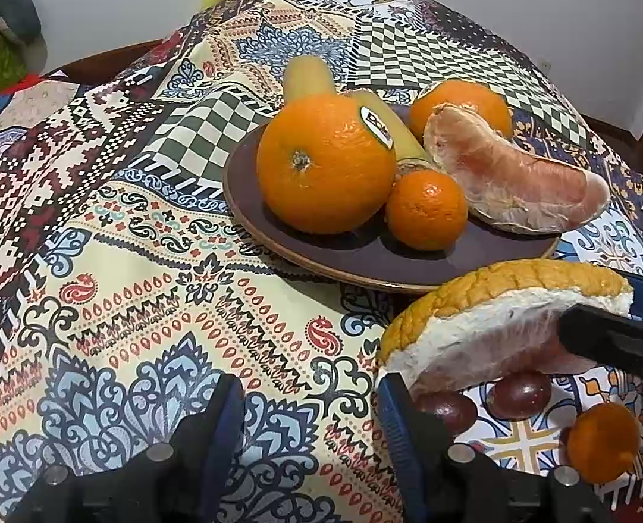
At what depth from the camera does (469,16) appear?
44.61 inches

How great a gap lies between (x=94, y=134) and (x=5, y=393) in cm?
17.6

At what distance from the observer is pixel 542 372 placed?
128 mm

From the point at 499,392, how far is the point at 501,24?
1607 mm

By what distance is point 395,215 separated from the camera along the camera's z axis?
0.150m

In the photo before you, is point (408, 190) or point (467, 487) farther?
point (408, 190)

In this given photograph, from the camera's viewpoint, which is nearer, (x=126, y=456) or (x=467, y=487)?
(x=467, y=487)

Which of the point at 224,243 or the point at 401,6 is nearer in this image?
the point at 224,243

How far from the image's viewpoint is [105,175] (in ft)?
0.617

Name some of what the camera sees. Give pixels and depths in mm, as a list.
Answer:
- dark plate [360, 259]: 160 mm
- peeled pomelo segment [514, 175]: 159 mm
- patchwork tablecloth [134, 276]: 143 mm
- small mandarin [426, 211]: 145 mm

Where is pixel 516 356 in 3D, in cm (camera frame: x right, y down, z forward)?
(7.3, 3.4, 12.0)

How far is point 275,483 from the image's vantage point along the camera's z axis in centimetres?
10.7

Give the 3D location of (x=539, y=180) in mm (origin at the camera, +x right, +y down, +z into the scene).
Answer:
(104, -41, 150)

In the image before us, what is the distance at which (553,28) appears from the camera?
111.3 cm

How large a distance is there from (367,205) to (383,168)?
0.055ft

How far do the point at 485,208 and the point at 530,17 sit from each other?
1586 millimetres

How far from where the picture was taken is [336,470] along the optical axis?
4.44 inches

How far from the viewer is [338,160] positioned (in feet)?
0.442
